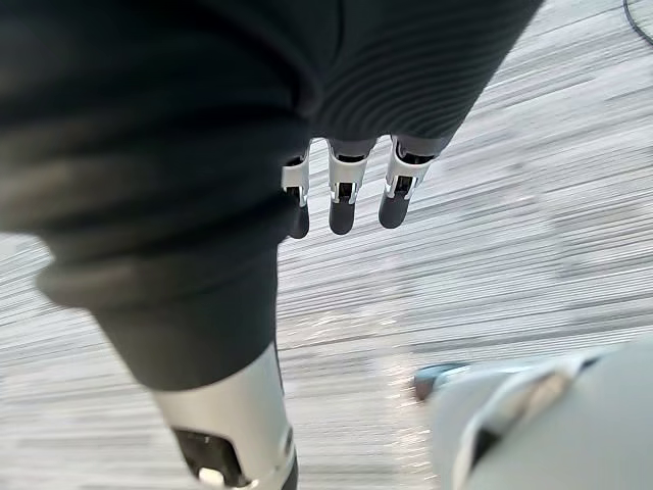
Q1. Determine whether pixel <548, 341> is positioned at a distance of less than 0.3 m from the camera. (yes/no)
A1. no

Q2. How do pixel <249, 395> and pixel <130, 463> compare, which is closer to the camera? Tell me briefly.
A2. Of pixel <249, 395> and pixel <130, 463>, the camera is closer to pixel <249, 395>.

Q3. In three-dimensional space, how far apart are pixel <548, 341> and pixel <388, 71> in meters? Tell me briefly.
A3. Straight-line distance, pixel <548, 341> to pixel <388, 71>: 0.560 m.

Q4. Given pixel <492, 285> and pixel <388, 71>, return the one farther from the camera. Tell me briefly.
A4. In this photo, of pixel <492, 285> and pixel <388, 71>, the more distant one is pixel <492, 285>.

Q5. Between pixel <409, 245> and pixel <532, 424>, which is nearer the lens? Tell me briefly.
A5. Measured from the camera, the closer of pixel <532, 424> and pixel <409, 245> is pixel <532, 424>.

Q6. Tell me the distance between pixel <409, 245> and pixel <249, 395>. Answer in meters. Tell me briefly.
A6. The real-world distance between pixel <409, 245> and pixel <249, 395> is approximately 0.534 m.

